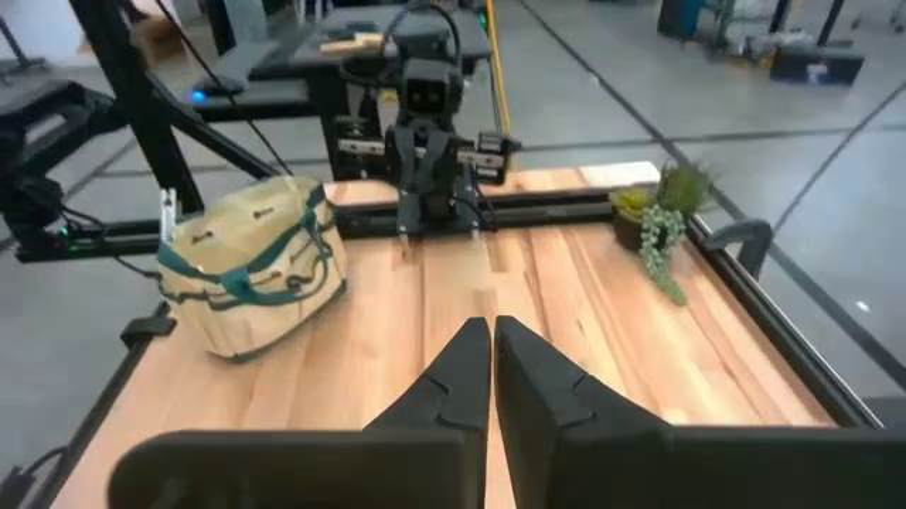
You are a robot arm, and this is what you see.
**If the bag at (252,259) gets towed away from the middle of the image, which side goes last, left or right?**
right

**If a pan meant to centre the bag at (252,259) went the right way but far too far, which edge of the view would the bag at (252,259) drift toward, right or left?**
right

